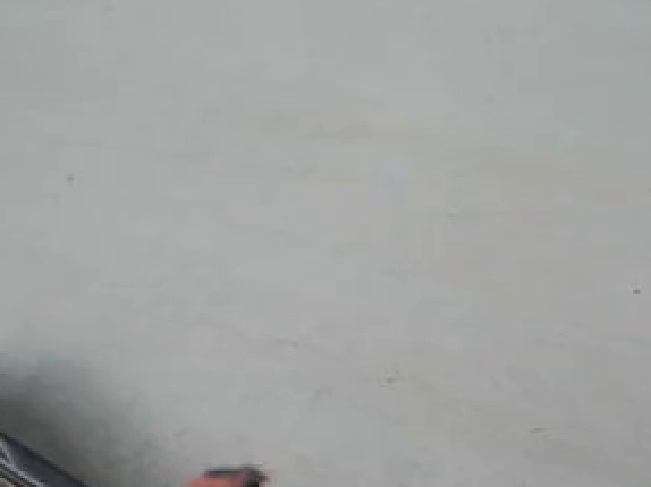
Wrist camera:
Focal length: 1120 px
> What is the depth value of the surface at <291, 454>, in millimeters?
approx. 430 millimeters
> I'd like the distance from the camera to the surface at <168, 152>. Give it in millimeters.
approx. 532 millimeters
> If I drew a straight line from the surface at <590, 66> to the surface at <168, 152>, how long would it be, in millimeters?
approx. 199 millimeters
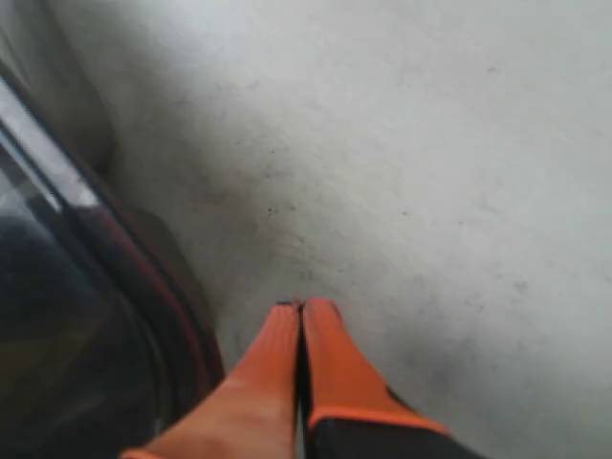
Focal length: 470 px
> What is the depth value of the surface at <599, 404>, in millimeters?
approx. 155 millimeters
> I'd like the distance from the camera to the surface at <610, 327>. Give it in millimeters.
approx. 153 millimeters
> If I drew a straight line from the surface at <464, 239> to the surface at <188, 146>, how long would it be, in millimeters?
approx. 106 millimeters
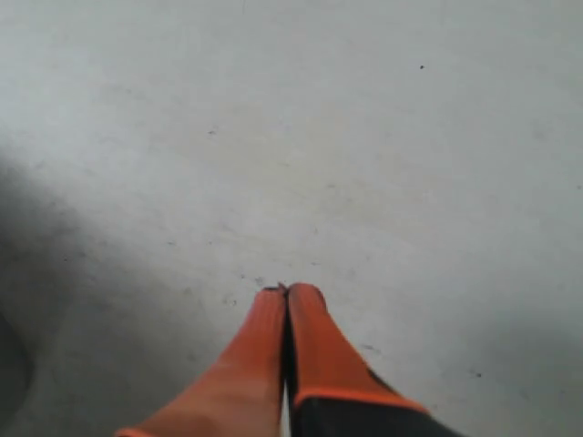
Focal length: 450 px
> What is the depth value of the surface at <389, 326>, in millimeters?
approx. 203 millimeters
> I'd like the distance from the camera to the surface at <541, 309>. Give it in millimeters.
approx. 200 millimeters
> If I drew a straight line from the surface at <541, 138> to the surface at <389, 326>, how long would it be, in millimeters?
approx. 109 millimeters
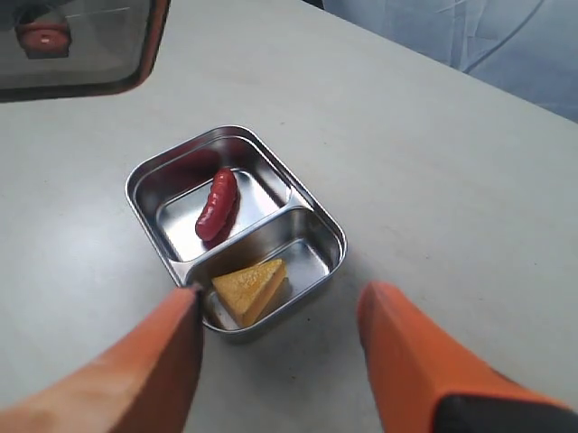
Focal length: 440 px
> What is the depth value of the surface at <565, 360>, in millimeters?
approx. 390 millimeters
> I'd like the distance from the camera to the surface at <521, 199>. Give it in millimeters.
approx. 495 millimeters
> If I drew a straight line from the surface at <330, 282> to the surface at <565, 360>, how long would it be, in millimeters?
approx. 213 millimeters
